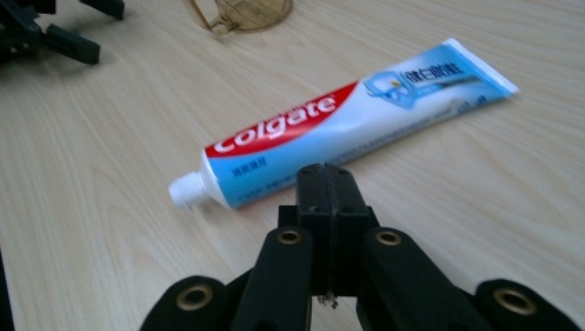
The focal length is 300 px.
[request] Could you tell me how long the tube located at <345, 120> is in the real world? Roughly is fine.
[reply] About 21 cm
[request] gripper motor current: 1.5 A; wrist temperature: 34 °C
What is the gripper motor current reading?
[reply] 1.5 A
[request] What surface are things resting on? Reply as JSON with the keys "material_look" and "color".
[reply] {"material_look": "wood grain", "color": "light beige"}
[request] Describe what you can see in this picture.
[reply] A blue, white and red Colgate toothpaste tube lies diagonally on a light wood-grain surface, with its white cap toward the lower left. A black gripper with brass-colored fittings reaches in from the bottom. At the top edge are part of a woven tan object and, in the left corner, some black mechanical-looking parts.
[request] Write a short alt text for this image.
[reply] A tube of Colgate toothpaste lies on a wooden surface in front of a black robot gripper.
